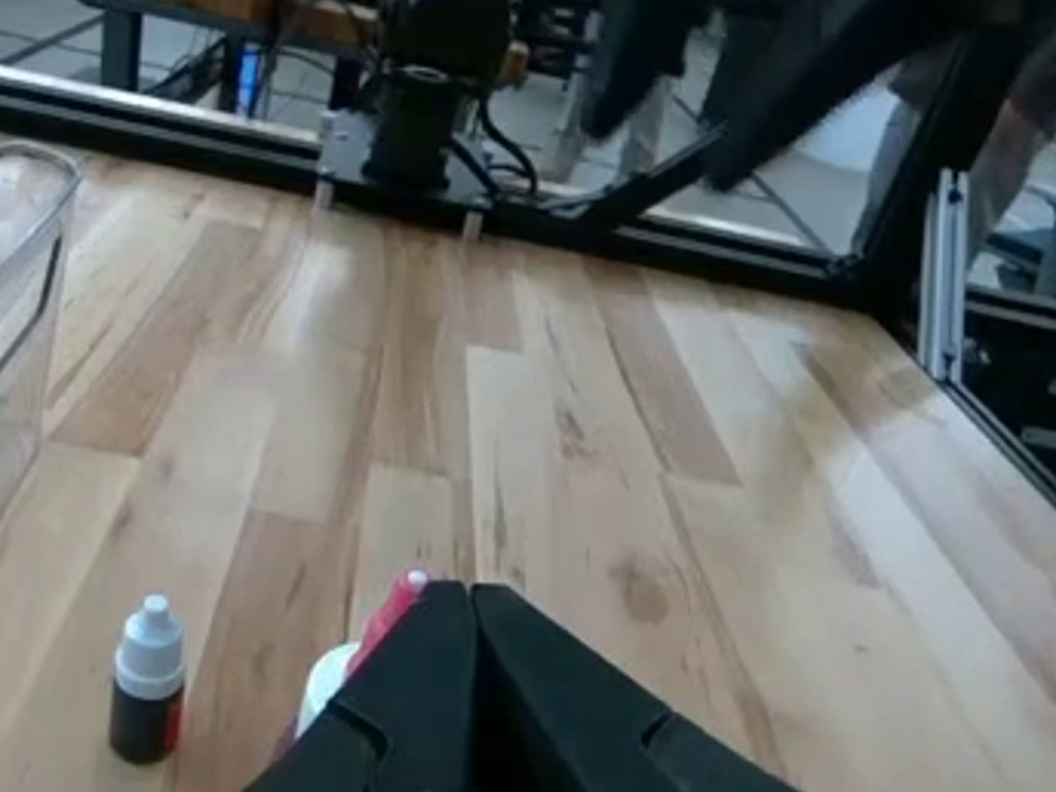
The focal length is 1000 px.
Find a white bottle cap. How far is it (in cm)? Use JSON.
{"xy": [148, 667], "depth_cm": 25.5}
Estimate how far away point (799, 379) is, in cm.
60.6
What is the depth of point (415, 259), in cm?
64.9
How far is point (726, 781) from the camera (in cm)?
6.4
